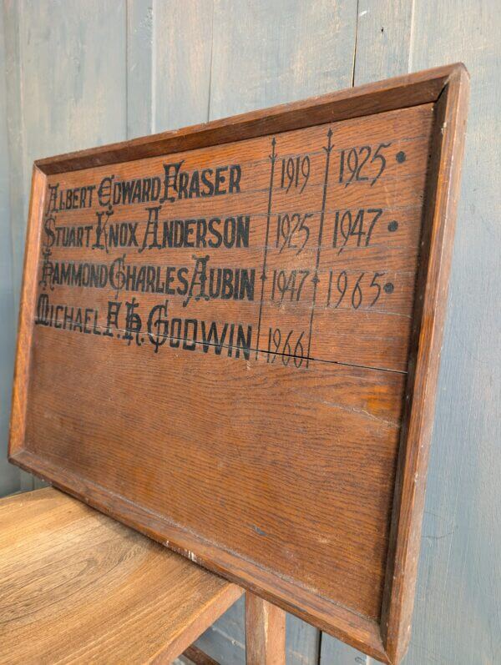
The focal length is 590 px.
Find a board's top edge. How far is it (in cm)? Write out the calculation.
Pixel: (261, 119)
Edges: (37, 169), (468, 76)
Span in the image = √((468 − 37)² + (169 − 76)²) = 441 px
True span ≈ 49.0 cm
Distance from the camera = focal length × true span / span in the image = 590 × 49.0 / 441 = 65.6 cm
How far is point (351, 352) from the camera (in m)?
0.579
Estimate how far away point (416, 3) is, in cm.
73.3
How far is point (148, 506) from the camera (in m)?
0.729
